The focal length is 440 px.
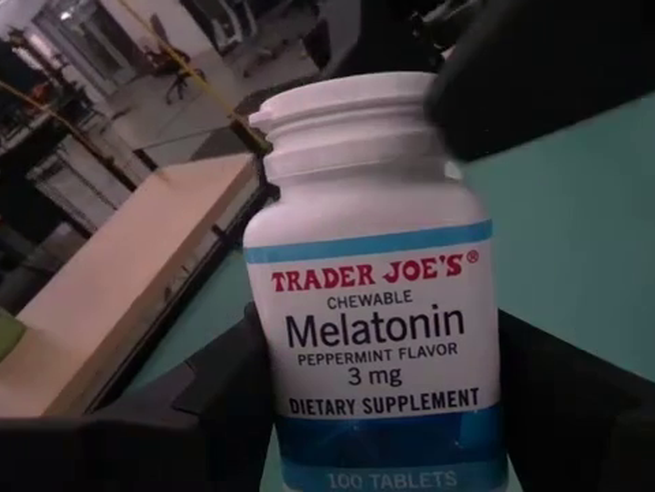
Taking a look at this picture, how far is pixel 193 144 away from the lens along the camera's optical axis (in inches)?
162.85

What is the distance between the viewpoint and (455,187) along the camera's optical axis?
0.252 ft

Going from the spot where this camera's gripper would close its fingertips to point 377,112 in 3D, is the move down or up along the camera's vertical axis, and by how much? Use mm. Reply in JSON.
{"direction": "up", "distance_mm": 42}

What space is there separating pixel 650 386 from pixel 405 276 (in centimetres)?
4.0

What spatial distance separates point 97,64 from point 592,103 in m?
5.535

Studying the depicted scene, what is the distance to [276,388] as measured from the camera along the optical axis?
8.5cm

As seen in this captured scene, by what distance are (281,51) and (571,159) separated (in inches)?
188.47

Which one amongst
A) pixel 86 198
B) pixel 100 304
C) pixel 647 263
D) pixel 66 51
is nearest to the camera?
pixel 647 263

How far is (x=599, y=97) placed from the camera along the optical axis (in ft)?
0.196

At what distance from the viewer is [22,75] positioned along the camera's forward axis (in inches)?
111.22

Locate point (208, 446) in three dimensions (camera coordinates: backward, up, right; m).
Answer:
(-0.061, -0.028, -0.016)

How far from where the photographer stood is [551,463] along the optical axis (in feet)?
0.235

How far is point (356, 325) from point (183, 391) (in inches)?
1.16

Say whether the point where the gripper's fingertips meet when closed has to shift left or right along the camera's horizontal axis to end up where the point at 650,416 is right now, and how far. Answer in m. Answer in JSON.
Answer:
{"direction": "right", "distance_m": 0.028}

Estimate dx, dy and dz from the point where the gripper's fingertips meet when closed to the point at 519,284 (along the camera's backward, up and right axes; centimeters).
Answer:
(-22.2, -0.9, 13.3)

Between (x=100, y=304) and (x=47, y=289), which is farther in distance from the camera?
(x=47, y=289)

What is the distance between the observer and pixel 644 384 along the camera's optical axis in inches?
2.52

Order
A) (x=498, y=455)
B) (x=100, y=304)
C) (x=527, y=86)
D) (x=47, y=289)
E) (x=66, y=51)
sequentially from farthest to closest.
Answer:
(x=66, y=51)
(x=47, y=289)
(x=100, y=304)
(x=498, y=455)
(x=527, y=86)

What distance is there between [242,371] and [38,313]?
411mm

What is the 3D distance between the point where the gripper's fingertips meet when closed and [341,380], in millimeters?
34

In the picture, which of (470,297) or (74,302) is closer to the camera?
(470,297)

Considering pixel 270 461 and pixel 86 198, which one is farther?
pixel 86 198

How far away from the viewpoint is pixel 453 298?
74mm

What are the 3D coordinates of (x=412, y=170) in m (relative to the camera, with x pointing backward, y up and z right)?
(-0.076, 0.013, 0.015)

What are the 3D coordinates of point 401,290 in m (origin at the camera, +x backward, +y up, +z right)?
(-0.074, -0.007, 0.013)

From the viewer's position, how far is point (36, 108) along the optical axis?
8.885 feet

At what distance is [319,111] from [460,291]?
0.126 feet
